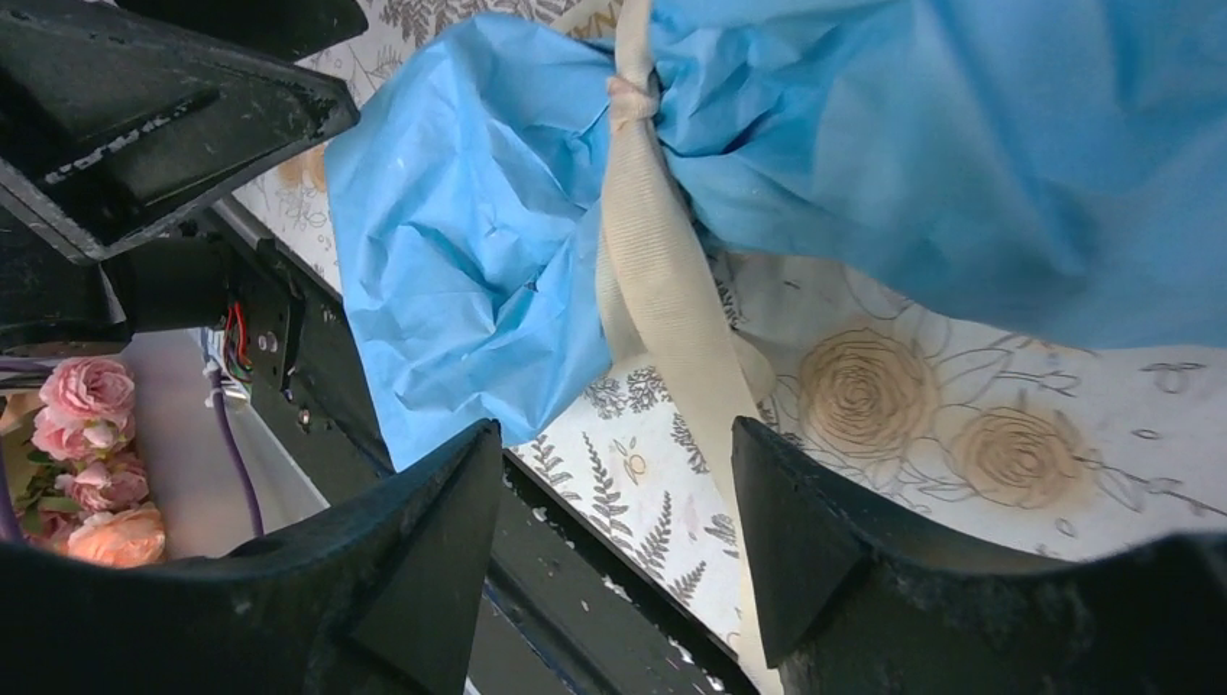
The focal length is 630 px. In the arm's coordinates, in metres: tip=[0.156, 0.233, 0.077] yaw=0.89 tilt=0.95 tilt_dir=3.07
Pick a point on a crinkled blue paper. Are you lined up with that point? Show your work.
Crinkled blue paper: pixel (968, 145)
Where the gripper would land if it went straight down: (696, 404)
Error right in the picture ≈ 0.072 m
Error up in the picture ≈ 0.057 m
Picture right, in the arm's axes = (cos(yaw), sin(yaw)) = (cos(0.89), sin(0.89)) = (0.629, 0.777)
Picture up, in the arm's axes = (-sin(yaw), cos(yaw)) = (-0.777, 0.629)
Move = error right * picture right + error up * picture up = 0.072 * (0.629, 0.777) + 0.057 * (-0.777, 0.629) = (0.001, 0.092) m
Target = tip + move = (0.156, 0.233) + (0.001, 0.092) = (0.157, 0.325) m
Length of the move = sqrt(0.001^2 + 0.092^2) = 0.092 m
Lined up (within 0.02 m)? 0.092 >= 0.02, so no
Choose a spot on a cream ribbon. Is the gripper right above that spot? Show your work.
Cream ribbon: pixel (657, 300)
Where the gripper would land if it went straight down: (696, 404)
Error right in the picture ≈ -0.002 m
Error up in the picture ≈ 0.029 m
Picture right, in the arm's axes = (cos(yaw), sin(yaw)) = (cos(0.89), sin(0.89)) = (0.629, 0.777)
Picture up, in the arm's axes = (-sin(yaw), cos(yaw)) = (-0.777, 0.629)
Move = error right * picture right + error up * picture up = -0.002 * (0.629, 0.777) + 0.029 * (-0.777, 0.629) = (-0.024, 0.017) m
Target = tip + move = (0.156, 0.233) + (-0.024, 0.017) = (0.132, 0.250) m
Length of the move = sqrt((-0.024)^2 + 0.017^2) = 0.029 m
Lined up (within 0.02 m)? 0.029 >= 0.02, so no
